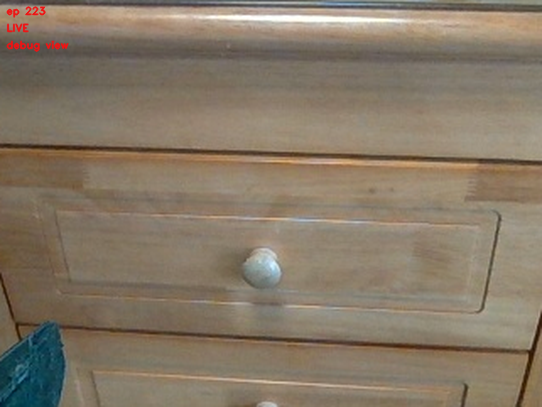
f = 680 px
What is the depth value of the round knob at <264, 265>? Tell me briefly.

Looks like 421mm.

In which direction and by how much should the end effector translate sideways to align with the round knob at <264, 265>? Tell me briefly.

Estimate: 14mm to the left.

